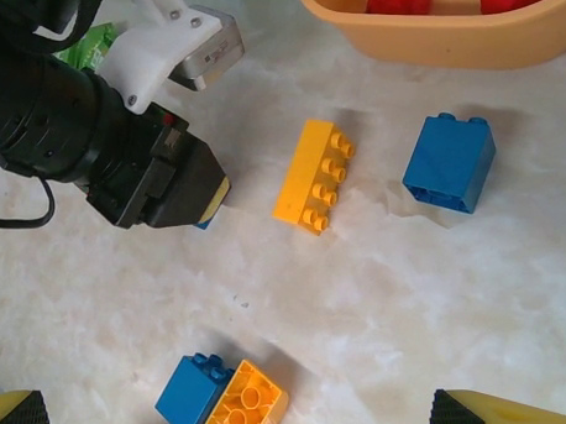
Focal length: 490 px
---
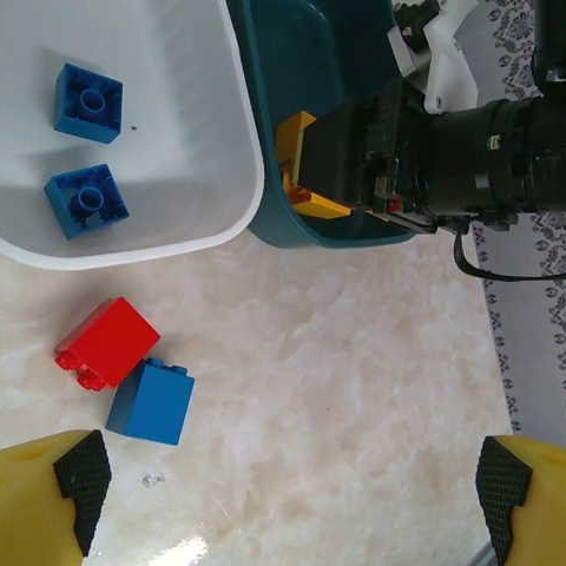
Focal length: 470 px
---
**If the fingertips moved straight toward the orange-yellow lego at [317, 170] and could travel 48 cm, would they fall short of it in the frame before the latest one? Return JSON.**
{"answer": false}

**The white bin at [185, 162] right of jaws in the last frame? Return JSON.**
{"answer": false}

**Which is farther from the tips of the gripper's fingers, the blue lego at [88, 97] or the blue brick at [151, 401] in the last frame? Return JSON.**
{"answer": "blue lego"}

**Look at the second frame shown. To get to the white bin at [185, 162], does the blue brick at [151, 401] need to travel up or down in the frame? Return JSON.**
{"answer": "up"}

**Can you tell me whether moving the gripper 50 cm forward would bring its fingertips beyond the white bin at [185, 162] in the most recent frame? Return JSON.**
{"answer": true}

